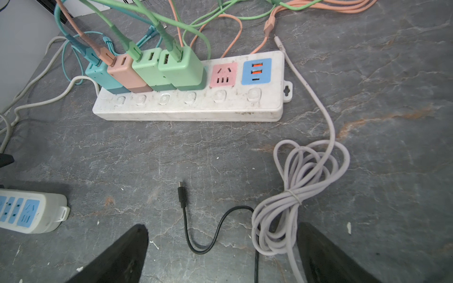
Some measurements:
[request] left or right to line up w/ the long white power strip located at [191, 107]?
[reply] Easy: left.
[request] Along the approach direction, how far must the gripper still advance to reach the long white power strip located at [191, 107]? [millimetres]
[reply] About 138 millimeters along the axis.
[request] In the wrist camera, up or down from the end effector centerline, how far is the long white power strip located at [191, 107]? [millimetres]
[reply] Go 32 millimeters up.
